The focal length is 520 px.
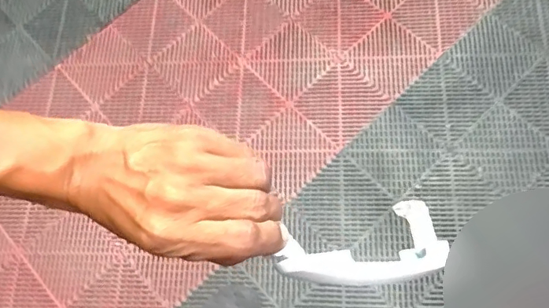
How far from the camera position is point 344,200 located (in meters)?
1.357

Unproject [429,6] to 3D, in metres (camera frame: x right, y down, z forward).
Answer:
(0.459, -0.436, 1.550)

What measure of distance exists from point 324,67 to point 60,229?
33.24 inches

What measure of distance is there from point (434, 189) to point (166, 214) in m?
1.186

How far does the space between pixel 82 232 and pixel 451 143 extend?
1005 mm

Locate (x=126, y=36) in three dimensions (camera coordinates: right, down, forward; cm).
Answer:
(-45.0, -35.7, 159.0)

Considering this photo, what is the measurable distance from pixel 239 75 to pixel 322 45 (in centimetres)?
25.5

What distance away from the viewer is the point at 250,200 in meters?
0.309

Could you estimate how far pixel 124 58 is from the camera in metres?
1.568

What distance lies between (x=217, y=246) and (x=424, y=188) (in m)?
1.158

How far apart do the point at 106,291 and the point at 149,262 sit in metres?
0.139

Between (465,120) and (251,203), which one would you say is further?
(465,120)

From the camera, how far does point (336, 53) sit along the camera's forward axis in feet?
4.945

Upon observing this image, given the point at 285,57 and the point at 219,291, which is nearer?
the point at 219,291

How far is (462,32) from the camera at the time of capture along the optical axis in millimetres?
1510

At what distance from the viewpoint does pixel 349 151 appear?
1.397 meters

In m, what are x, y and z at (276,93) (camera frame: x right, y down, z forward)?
(0.006, -0.170, 1.480)

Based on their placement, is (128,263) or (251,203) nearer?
(251,203)

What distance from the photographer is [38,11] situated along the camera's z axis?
5.283 ft

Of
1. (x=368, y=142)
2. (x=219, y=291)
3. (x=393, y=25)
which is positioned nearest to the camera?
(x=219, y=291)

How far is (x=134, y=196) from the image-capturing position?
30.0cm

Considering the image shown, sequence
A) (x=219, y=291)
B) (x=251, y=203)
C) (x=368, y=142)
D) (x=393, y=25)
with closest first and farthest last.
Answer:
1. (x=251, y=203)
2. (x=219, y=291)
3. (x=368, y=142)
4. (x=393, y=25)

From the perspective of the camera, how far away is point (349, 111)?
4.715 feet
